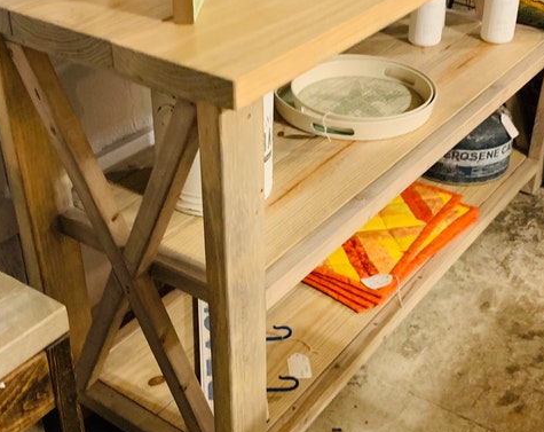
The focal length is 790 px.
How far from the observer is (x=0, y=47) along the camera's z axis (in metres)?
1.14

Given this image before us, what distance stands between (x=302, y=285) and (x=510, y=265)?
0.62m

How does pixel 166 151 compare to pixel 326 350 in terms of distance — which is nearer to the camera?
pixel 166 151

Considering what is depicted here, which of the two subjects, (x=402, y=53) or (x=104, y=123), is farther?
(x=402, y=53)

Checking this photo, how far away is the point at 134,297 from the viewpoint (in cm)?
121

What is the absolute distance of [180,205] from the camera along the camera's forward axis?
50.2 inches

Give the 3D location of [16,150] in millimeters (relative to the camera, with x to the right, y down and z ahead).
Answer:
(-393, -100, 1228)

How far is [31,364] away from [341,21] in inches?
22.0

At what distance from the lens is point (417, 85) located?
1682 millimetres

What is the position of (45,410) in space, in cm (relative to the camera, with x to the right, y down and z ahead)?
(-26, 22, 91)

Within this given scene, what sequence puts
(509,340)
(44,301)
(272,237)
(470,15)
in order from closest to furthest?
(44,301) < (272,237) < (509,340) < (470,15)

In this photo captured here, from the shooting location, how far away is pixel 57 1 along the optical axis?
1065 mm

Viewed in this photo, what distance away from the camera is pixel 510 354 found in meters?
1.74

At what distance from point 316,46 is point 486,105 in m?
0.82

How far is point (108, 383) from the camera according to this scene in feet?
4.92

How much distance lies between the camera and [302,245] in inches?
48.4

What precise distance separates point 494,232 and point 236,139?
1392 millimetres

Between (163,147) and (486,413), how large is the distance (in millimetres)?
934

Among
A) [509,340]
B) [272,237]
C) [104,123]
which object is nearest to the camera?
[272,237]

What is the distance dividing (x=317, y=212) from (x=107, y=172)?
424mm

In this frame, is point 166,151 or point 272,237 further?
point 272,237

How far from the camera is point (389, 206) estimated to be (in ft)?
6.31

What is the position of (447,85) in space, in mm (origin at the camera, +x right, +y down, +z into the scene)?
(386, -288, 1736)
